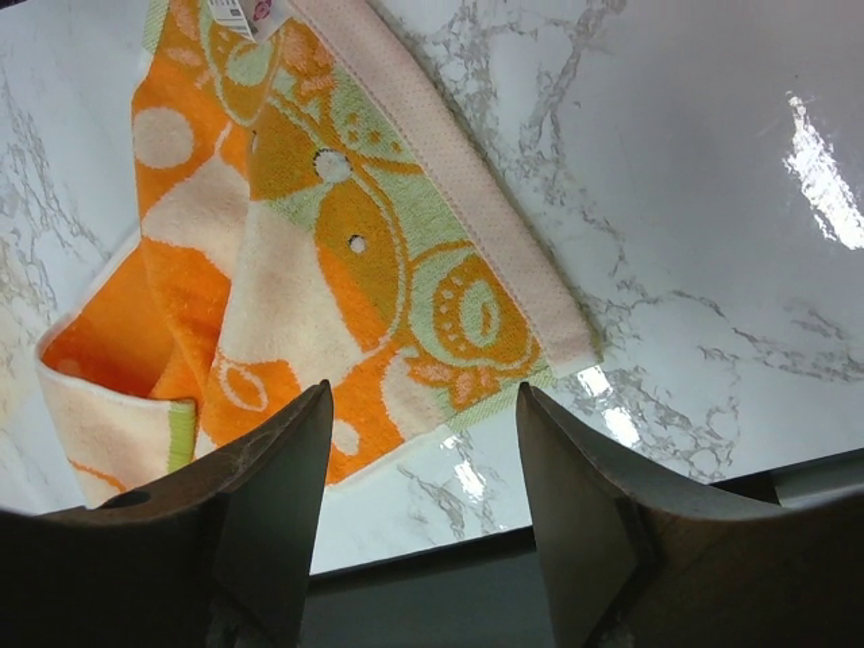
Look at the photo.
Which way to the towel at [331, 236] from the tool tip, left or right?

Left.

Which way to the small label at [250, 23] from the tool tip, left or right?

Left.

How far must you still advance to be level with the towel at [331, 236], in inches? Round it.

About 4 inches.

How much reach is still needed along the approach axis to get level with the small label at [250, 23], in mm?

About 151 millimetres.

